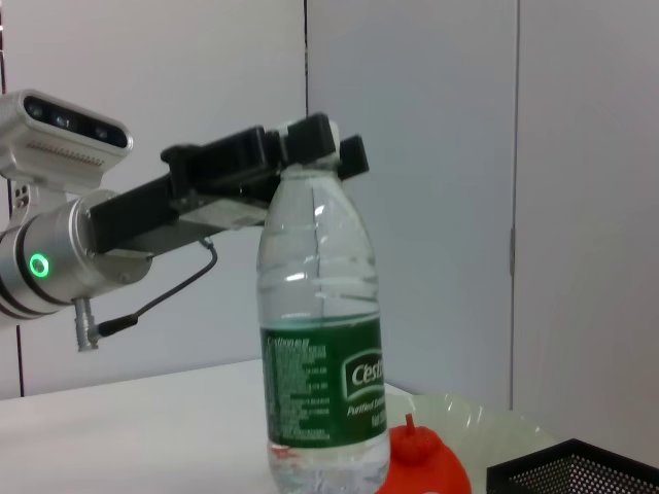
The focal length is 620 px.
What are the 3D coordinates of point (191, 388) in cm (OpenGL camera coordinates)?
(-18.6, -18.0, -80.1)

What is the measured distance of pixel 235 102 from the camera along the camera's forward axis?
2.913 ft

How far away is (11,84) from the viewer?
2.462ft

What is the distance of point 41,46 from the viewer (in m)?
0.762

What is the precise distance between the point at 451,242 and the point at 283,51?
1.348 feet

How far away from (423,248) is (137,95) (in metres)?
0.423

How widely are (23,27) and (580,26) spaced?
2.045 ft

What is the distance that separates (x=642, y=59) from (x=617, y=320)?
21.5 centimetres

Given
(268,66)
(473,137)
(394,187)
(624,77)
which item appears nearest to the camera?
(624,77)

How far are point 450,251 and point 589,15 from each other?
0.276m

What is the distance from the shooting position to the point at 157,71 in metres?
0.832

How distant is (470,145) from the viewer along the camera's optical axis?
66.6cm

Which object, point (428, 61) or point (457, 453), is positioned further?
point (428, 61)

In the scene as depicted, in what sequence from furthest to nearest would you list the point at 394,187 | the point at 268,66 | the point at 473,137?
the point at 268,66 > the point at 394,187 > the point at 473,137

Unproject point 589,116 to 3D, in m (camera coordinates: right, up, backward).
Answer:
(0.219, 0.114, -0.544)

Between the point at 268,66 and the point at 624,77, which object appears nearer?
the point at 624,77

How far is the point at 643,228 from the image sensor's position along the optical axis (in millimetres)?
509

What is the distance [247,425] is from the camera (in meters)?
0.674

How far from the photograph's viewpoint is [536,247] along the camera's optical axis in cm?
60.1

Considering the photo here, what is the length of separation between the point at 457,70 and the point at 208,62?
366mm

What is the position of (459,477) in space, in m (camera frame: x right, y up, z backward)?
(0.088, -0.163, -0.447)

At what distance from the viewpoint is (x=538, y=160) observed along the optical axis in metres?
0.593

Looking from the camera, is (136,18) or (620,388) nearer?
(620,388)
